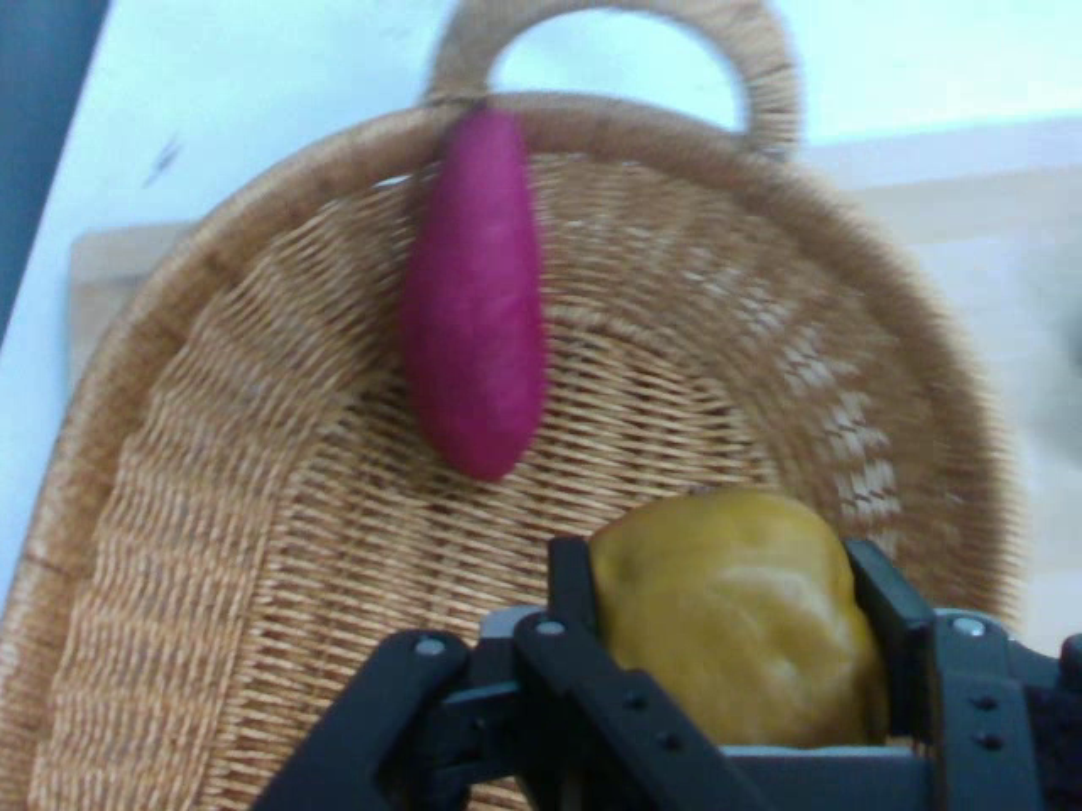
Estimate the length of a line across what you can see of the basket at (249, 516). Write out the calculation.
Actual size ~ 24.4 cm
Edges: (47, 478), (913, 270)
Apparent size = sqrt((913 - 47)**2 + (478 - 270)**2) = 891 px
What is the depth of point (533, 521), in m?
0.34
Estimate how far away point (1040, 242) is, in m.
0.38
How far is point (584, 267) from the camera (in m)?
0.35
